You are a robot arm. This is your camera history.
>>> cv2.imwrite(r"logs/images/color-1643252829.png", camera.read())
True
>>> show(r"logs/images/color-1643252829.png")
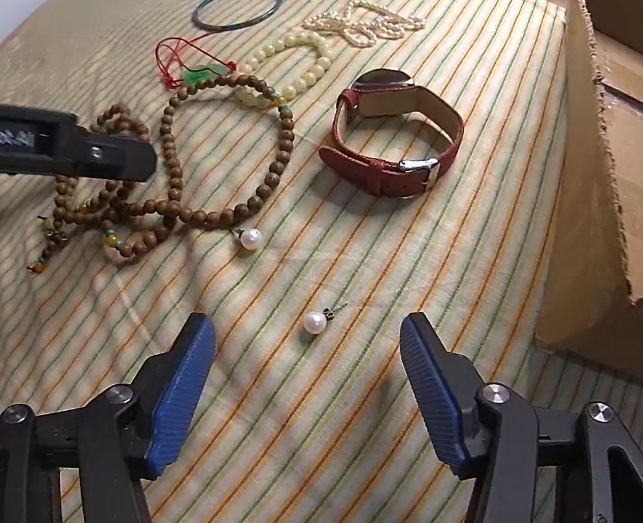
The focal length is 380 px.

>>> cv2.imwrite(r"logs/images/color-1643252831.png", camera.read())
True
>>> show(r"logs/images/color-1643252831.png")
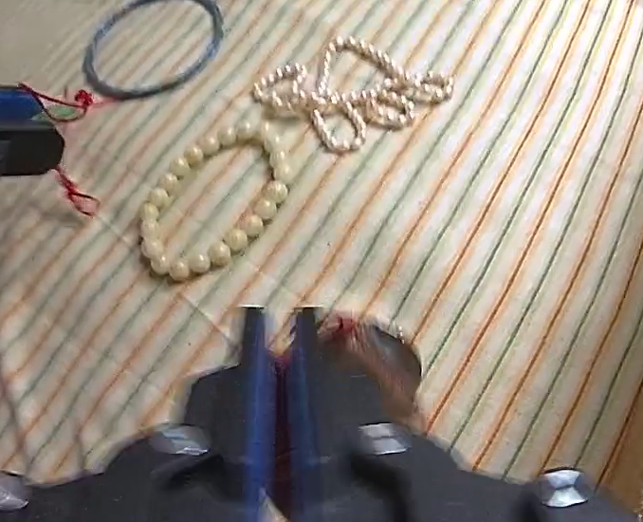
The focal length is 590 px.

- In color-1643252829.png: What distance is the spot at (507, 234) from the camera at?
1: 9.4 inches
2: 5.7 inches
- 2
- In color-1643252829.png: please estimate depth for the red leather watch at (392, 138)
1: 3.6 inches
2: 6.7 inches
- 2
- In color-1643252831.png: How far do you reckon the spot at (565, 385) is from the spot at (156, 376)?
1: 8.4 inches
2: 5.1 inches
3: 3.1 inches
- 2
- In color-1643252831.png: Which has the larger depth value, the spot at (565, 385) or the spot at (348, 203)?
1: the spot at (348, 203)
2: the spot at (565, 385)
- 1
